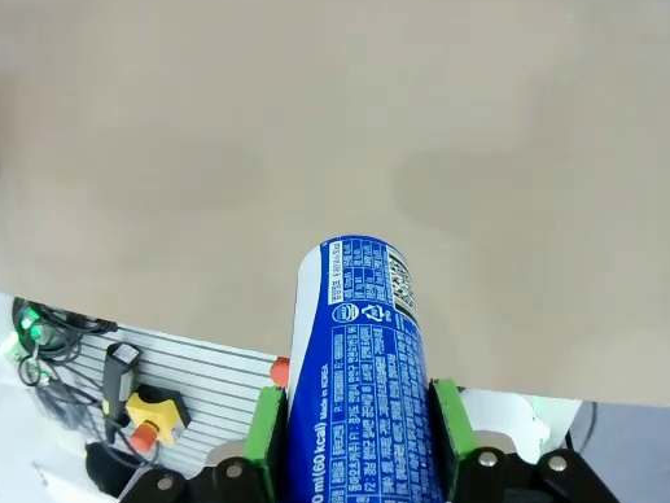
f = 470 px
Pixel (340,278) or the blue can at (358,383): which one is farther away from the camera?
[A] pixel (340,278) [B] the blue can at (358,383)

[A]

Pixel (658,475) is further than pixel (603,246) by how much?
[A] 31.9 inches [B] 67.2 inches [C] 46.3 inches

[C]

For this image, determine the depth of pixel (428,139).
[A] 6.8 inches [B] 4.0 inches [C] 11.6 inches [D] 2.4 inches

[C]

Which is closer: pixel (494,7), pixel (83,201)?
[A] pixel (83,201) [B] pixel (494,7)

[B]

